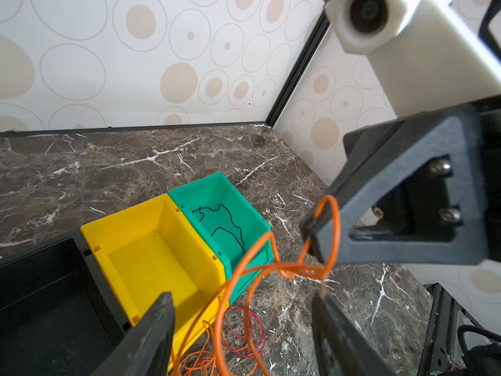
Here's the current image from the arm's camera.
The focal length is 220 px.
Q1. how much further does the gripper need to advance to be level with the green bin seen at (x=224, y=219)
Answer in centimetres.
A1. 30.7 centimetres.

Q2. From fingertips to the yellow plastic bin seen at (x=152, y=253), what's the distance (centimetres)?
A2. 30.6 centimetres.

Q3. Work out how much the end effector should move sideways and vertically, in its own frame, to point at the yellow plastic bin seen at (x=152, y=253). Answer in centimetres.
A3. 14.2 centimetres to the left; 17.4 centimetres down.

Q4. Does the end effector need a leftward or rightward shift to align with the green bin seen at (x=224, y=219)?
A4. Left.

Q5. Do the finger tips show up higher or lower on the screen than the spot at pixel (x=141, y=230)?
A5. Lower.

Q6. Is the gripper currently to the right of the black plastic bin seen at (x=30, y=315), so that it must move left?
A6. Yes.

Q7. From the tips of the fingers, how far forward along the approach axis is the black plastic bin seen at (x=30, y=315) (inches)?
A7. 4.0 inches.

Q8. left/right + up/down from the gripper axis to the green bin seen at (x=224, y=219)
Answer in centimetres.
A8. 3.3 centimetres to the left; 18.6 centimetres down.

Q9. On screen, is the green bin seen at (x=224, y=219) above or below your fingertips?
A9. Above.

